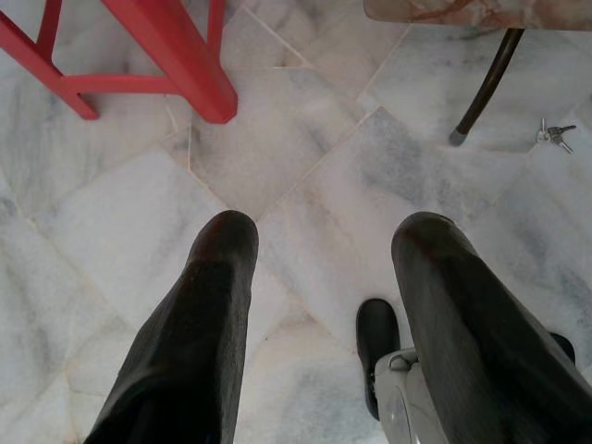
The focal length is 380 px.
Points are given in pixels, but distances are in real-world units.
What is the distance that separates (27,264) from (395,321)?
709mm

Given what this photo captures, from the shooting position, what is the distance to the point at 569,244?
0.63m

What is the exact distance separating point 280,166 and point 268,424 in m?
0.46

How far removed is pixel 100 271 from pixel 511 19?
760 millimetres

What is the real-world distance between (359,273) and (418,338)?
579 millimetres

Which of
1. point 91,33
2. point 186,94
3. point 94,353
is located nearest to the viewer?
point 186,94

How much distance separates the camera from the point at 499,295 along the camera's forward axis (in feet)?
0.22

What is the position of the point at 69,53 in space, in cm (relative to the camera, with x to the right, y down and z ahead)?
(-48.8, -35.9, 80.0)

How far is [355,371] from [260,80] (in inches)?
22.30

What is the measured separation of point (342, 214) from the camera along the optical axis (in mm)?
676

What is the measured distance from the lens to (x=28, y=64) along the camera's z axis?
1.943 feet

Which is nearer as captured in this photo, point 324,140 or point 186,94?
point 186,94

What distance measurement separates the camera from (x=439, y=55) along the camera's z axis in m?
0.70

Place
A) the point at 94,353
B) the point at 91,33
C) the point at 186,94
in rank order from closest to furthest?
the point at 186,94, the point at 94,353, the point at 91,33

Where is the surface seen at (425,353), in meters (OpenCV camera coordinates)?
(0.028, 0.029, 0.082)

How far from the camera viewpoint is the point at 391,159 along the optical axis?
68.2cm

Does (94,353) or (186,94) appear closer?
(186,94)

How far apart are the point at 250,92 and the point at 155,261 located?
373mm

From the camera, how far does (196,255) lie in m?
0.08

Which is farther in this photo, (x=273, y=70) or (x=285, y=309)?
(x=273, y=70)

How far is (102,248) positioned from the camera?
0.72m

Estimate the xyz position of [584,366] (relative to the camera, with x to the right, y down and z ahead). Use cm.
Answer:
(46.8, 23.9, 60.3)

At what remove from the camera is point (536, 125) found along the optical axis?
66.5 centimetres
